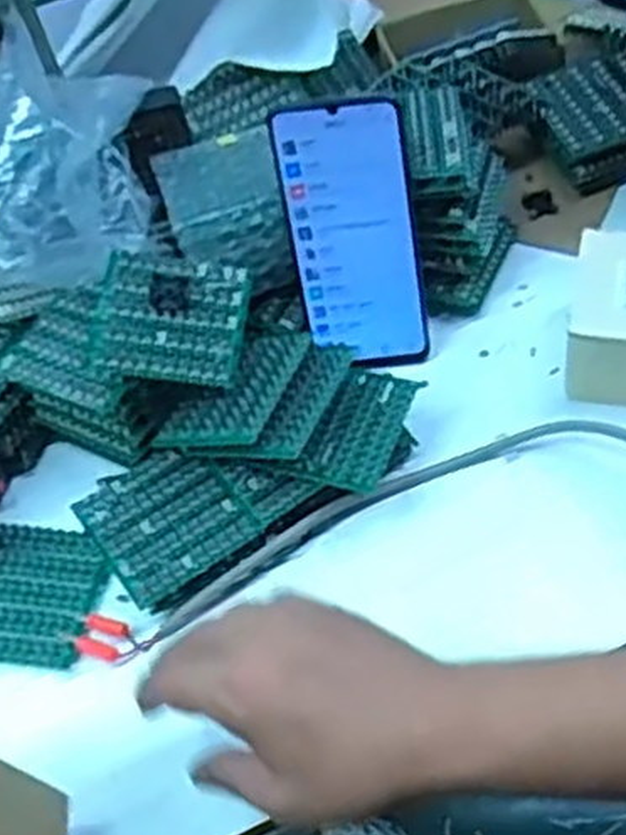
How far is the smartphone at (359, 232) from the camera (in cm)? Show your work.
Edge pixels: (331, 101), (367, 367)
True span across the view ≈ 16.3 cm
Span in the image = √((367 - 331)² + (367 - 101)²) = 268 px
Focal length ≈ 1070 px
Distance from the camera = focal length × true span / span in the image = 1070 × 16.3 / 268 = 65.1 cm
